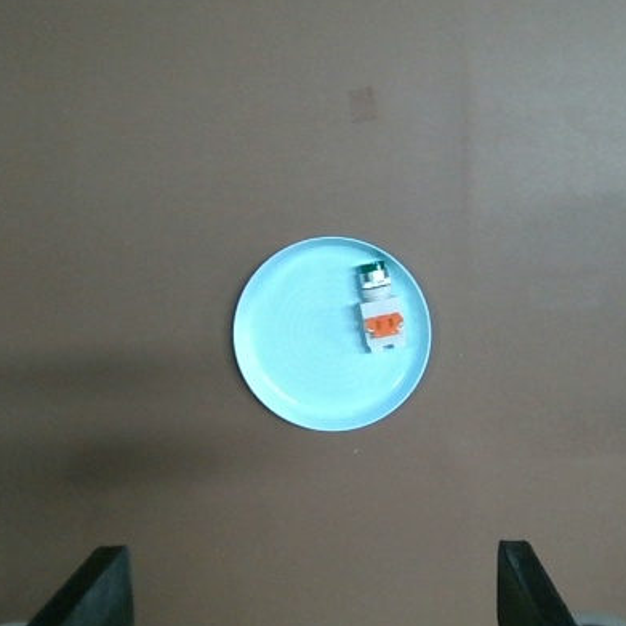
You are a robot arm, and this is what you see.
> Ignoring left-right and up-down, how far ahead of the fingers along the tool axis is the blue plate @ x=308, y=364? A rough figure will do. Use a full sentence.
For the fingertips to be even with the blue plate, the arm must advance 432 millimetres.
> Relative to where the hand is now, is the blue plate left or right? Use a full sentence.
To bring the tool in line with the blue plate, nudge it left.
